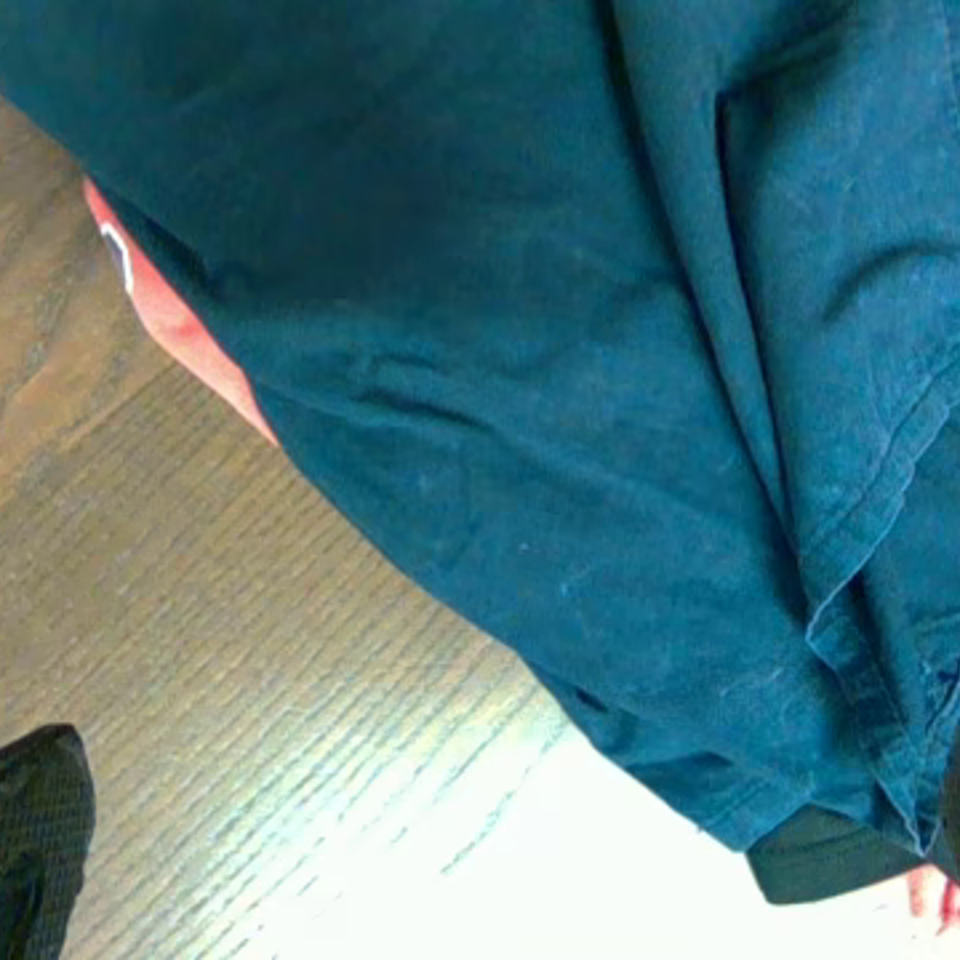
[INFO] side offset from the fingertips to the navy cloth garment @ (705, 292) (mm; positive means right): +48
[INFO] camera-to-navy cloth garment @ (705, 292) distance (mm): 214
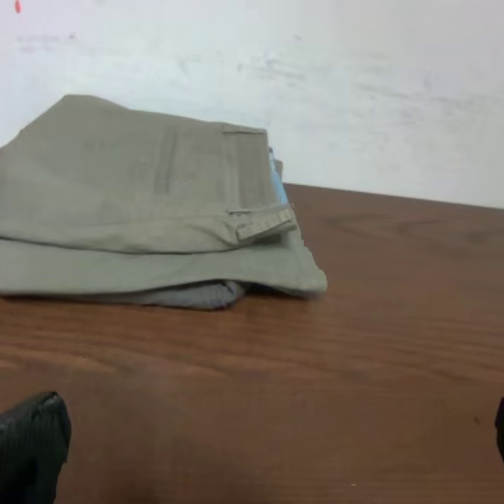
[INFO] side offset from the fingertips to the pale khaki garment @ (121, 203) (mm; count right as positive): -137
[INFO] camera-to-pale khaki garment @ (121, 203) distance (mm): 379
